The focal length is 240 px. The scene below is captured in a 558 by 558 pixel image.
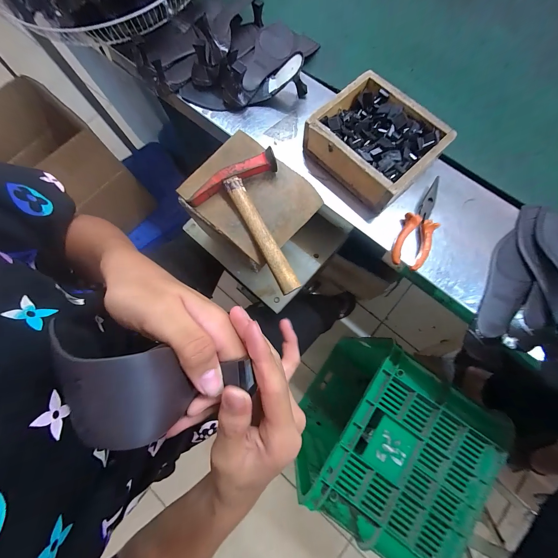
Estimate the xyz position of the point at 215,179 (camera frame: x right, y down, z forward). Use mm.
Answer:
(-93, -147, 360)

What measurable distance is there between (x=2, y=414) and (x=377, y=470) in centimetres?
61.4

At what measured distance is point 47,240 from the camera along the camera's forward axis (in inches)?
10.53

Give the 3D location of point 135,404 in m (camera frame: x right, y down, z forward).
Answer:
(-0.074, 0.065, 0.126)

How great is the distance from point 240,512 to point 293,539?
1.106 metres

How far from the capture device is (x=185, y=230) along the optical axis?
0.537m

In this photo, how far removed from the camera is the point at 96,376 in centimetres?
12.2

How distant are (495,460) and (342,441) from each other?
32.9 cm

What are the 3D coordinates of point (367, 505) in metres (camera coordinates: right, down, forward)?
(0.181, 0.461, 0.499)

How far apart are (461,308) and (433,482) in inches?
16.05

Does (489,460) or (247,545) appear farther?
(247,545)

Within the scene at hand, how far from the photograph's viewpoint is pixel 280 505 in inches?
37.39

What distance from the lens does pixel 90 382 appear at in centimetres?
12.1

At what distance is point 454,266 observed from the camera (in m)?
0.388

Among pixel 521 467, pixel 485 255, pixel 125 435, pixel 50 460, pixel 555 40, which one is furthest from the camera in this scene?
pixel 521 467

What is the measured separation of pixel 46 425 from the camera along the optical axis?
16.3cm

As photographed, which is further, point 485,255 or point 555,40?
point 555,40

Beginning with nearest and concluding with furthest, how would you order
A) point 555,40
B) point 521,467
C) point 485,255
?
point 485,255 < point 555,40 < point 521,467

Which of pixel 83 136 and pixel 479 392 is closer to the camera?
pixel 83 136

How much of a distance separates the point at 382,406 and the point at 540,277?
1.223 feet

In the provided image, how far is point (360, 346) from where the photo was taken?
1.097m

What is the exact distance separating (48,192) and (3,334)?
0.193 metres

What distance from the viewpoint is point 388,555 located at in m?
0.489
